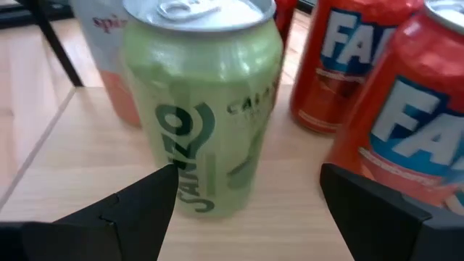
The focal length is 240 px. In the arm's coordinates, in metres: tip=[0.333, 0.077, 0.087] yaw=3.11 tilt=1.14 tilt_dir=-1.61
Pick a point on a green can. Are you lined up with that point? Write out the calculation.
Green can: at (201, 46)
Where the gripper would land, going straight down: (245, 226)
Offset right in the image ≈ -0.019 m
Offset up in the image ≈ 0.006 m
Image right, in the arm's axes = (cos(yaw), sin(yaw)) = (cos(3.11), sin(3.11)) = (-1.000, 0.032)
Image up, in the arm's axes = (-sin(yaw), cos(yaw)) = (-0.032, -1.000)
Move = offset right · image right + offset up · image up = -0.019 · (-1.000, 0.032) + 0.006 · (-0.032, -1.000) = (0.019, -0.007) m
Target = tip + move = (0.333, 0.077) + (0.019, -0.007) = (0.352, 0.070) m
Distance to move = √(0.019² + (-0.007)²) = 0.02025 m
Lined up (within 0.02 m)? 0.02025 ≥ 0.02, so no
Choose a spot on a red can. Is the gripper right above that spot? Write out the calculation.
Red can: at (399, 145)
Where the gripper would land, going straight down: (245, 226)
Offset right in the image ≈ 0.065 m
Offset up in the image ≈ 0.005 m
Image right, in the arm's axes = (cos(yaw), sin(yaw)) = (cos(3.11), sin(3.11)) = (-1.000, 0.032)
Image up, in the arm's axes = (-sin(yaw), cos(yaw)) = (-0.032, -1.000)
Move = offset right · image right + offset up · image up = 0.065 · (-1.000, 0.032) + 0.005 · (-0.032, -1.000) = (-0.065, -0.003) m
Target = tip + move = (0.333, 0.077) + (-0.065, -0.003) = (0.268, 0.074) m
Distance to move = √((-0.065)² + (-0.003)²) = 0.065 m
Lined up (within 0.02 m)? 0.065 ≥ 0.02, so no
